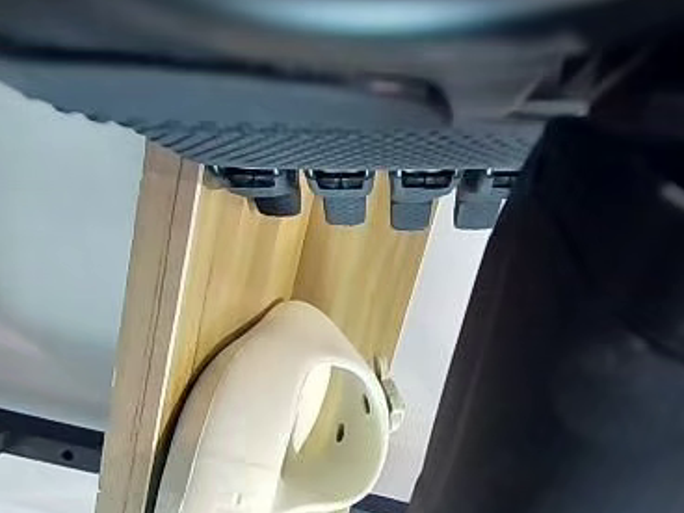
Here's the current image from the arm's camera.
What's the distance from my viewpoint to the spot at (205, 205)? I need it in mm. About 152 mm from the camera.
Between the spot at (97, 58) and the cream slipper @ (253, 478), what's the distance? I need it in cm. It comes to 15.5 cm.
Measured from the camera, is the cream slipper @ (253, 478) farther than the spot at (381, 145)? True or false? true
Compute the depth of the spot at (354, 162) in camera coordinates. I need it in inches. Somewhere near 3.2 in.
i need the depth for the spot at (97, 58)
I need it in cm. It's roughly 5.7 cm from the lens.
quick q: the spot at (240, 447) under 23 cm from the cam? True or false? true
